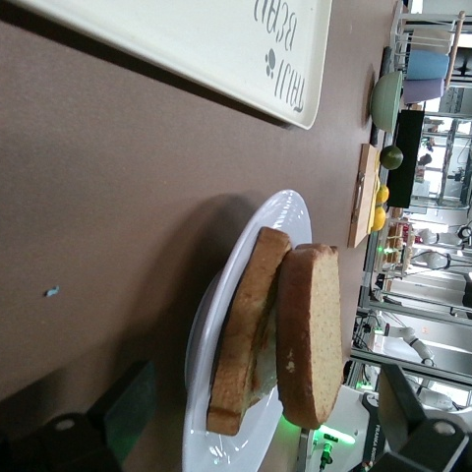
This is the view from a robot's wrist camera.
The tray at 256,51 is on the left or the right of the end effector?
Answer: Left, that's it.
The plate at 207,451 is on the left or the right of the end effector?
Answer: Left, that's it.
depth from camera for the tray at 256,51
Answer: That's 0.247 meters.
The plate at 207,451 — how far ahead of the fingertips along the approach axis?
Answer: Approximately 0.037 meters.
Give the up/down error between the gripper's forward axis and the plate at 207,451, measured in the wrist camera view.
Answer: Roughly 0.057 meters down.
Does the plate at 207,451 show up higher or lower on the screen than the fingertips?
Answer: The plate at 207,451 is lower in the shot.
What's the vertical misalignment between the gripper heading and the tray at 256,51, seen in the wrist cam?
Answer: Should be 0.177 meters up.
